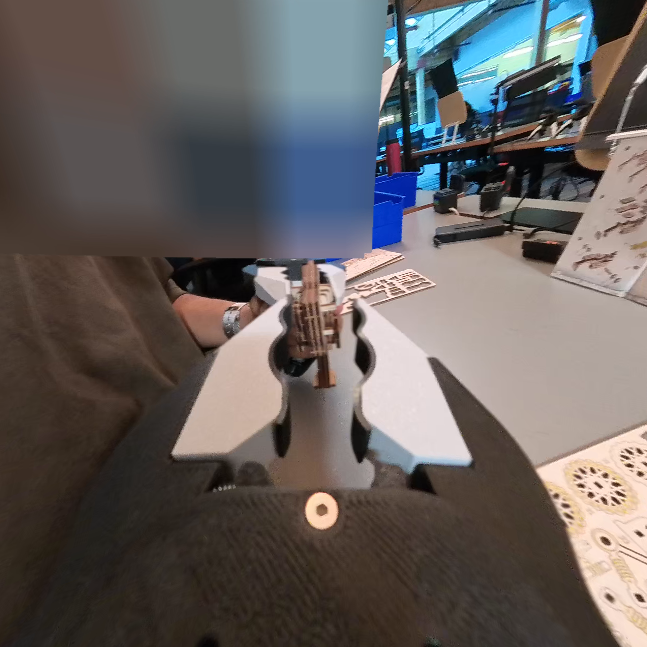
Input: Tell me the distance between point 93,361 and point 586,388.
[A] 26 cm [B] 39 cm
Output: [B] 39 cm
Input: distance from point 146,334 to point 448,284?
[A] 20 cm [B] 9 cm [C] 42 cm [D] 4 cm
Output: [C] 42 cm
Input: Give the 3D distance separating point 62,521 and point 61,329.
[A] 11 cm [B] 20 cm
Output: [A] 11 cm
Input: Estimate the distance from the camera to point 61,329.
[A] 8 cm [B] 17 cm [C] 4 cm [D] 2 cm
Output: [B] 17 cm
Input: what depth is point 586,388 at
[A] 12 cm [B] 6 cm [C] 44 cm [D] 23 cm
Output: [D] 23 cm
Input: Give the depth of point 448,284 relative to the camera.
[A] 44 cm [B] 90 cm
Output: [A] 44 cm
Input: does the camera sit more than 20 cm from point 146,334
[A] Yes [B] No
Output: [A] Yes
